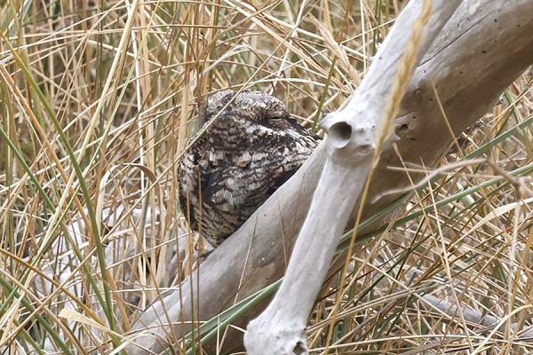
<question>Find the distance between the nightjar and the camera. (Unit: cm)</question>
<answer>Approximately 109.2 cm.</answer>
